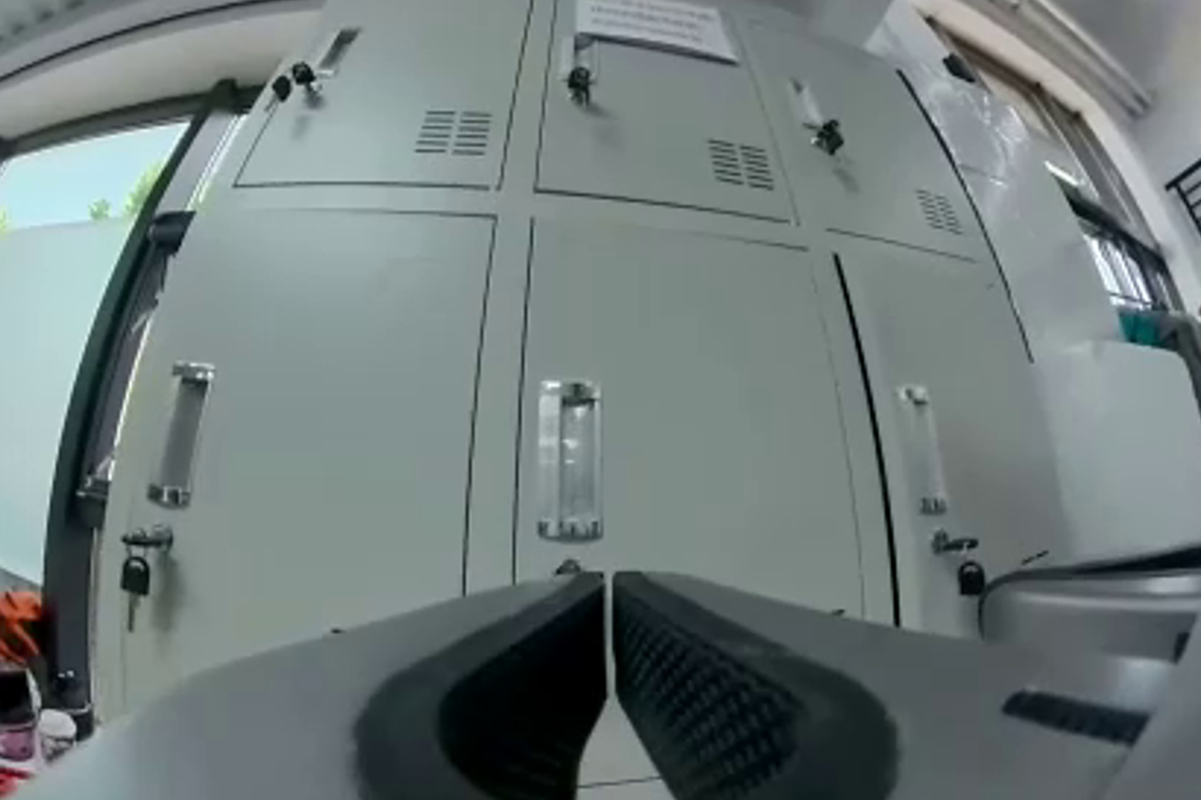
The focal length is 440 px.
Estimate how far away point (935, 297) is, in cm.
40.4
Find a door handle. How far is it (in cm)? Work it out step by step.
Position in the image: (563, 458)
Opposite edges: (569, 382), (569, 540)
Size in pixels = 540 − 382 = 158 px
Real size ≈ 10.6 cm
Depth = focal length × real size ÷ size in pixels = 440 × 10.6 ÷ 158 = 29.5 cm
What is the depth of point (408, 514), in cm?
25.7
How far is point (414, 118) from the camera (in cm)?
37.4
